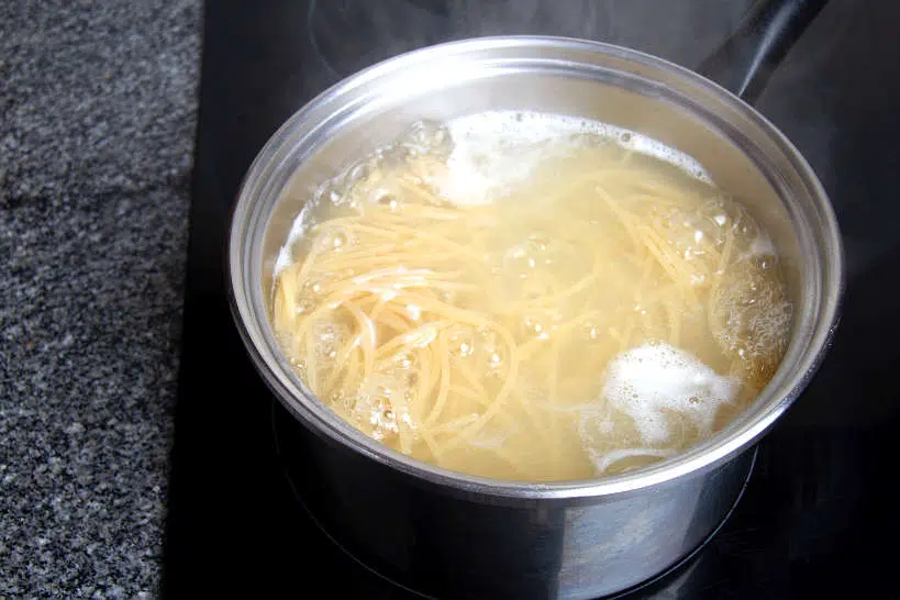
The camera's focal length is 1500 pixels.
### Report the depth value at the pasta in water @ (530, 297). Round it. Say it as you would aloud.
fifty-six centimetres

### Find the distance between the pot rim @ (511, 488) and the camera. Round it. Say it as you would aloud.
forty-four centimetres

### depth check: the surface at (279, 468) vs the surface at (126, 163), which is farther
the surface at (126, 163)

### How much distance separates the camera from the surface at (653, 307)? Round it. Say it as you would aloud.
fifty-five centimetres

